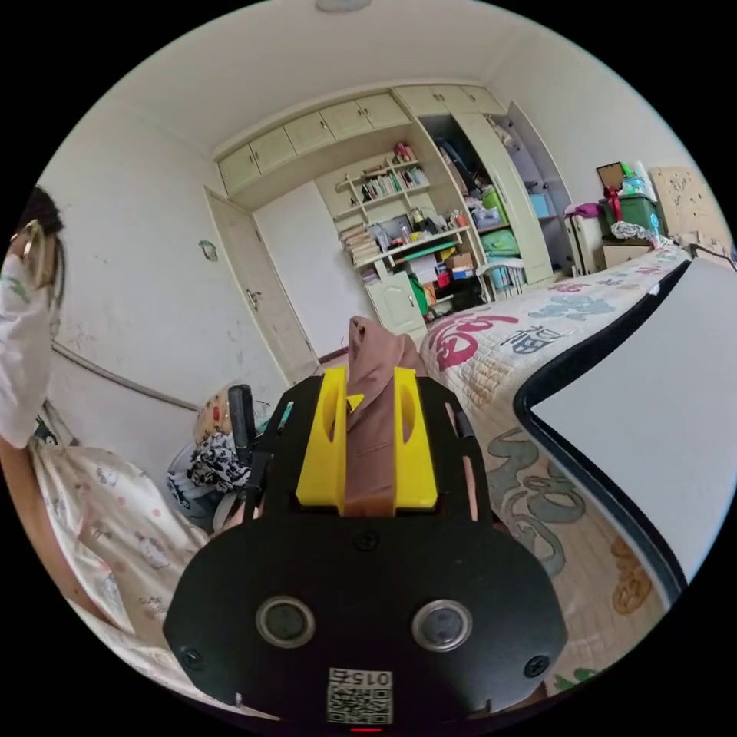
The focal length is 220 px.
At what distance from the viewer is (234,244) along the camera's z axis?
6.667ft

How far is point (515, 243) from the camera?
2.19 metres

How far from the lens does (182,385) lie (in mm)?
1152

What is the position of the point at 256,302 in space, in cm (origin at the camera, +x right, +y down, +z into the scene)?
(-130.0, -82.7, 229.9)

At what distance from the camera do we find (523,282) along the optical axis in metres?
2.41

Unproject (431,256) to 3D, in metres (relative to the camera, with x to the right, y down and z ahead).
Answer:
(0.904, -1.606, 2.686)

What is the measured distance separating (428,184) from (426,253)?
46.38 inches

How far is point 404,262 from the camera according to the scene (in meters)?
2.65

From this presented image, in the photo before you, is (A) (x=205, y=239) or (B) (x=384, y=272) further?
(B) (x=384, y=272)

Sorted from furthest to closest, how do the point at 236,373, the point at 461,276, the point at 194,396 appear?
the point at 461,276 > the point at 236,373 > the point at 194,396

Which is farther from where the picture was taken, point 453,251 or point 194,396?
point 453,251

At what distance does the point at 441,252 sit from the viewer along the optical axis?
8.780 ft

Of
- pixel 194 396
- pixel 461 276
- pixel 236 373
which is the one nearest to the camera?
pixel 194 396

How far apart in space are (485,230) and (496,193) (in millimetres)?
598

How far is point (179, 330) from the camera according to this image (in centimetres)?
119.7

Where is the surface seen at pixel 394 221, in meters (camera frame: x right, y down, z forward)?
(0.399, -2.108, 2.610)

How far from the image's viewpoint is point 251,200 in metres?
2.31

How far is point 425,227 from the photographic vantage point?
8.223 ft

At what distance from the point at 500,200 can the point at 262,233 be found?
11.398 feet

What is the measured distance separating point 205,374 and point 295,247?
7.965 ft

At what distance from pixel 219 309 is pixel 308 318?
1.69 meters

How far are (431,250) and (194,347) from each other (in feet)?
9.16

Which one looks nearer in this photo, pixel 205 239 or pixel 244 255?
pixel 205 239
